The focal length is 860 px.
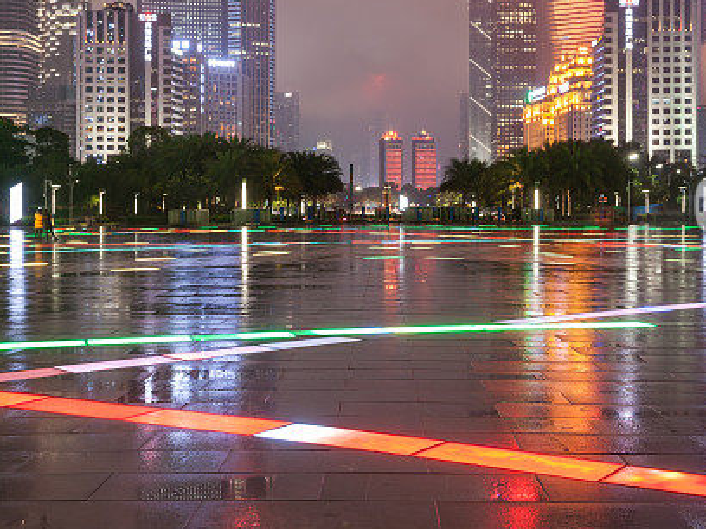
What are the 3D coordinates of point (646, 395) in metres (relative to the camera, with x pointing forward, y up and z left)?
(7.97, -1.21, -2.72)

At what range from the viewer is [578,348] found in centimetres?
1065

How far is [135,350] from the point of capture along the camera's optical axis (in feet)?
34.8

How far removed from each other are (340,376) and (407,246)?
102 feet

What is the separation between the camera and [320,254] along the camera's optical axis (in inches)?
1283

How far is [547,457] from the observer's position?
6.02m

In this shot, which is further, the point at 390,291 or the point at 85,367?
the point at 390,291

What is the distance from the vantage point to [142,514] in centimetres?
496

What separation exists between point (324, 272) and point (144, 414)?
53.7ft

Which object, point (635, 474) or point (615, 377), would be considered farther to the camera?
point (615, 377)

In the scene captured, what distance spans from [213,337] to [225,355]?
1.37 meters

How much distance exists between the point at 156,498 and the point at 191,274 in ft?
58.2

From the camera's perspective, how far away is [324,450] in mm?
6193

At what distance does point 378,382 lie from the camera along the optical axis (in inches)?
336

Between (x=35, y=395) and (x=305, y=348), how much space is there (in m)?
3.42

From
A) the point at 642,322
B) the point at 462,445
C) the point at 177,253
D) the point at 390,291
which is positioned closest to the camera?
the point at 462,445

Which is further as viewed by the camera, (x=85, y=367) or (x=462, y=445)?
(x=85, y=367)

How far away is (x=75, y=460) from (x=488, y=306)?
10004mm

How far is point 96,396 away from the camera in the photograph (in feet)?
26.5

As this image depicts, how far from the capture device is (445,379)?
8.70 metres

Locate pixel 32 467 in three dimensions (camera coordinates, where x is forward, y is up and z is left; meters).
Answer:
(5.89, -1.34, 2.12)

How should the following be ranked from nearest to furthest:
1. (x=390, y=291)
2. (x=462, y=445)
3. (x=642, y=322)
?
(x=462, y=445)
(x=642, y=322)
(x=390, y=291)

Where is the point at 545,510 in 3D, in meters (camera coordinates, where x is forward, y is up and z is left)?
(4.93, -1.39, -1.10)
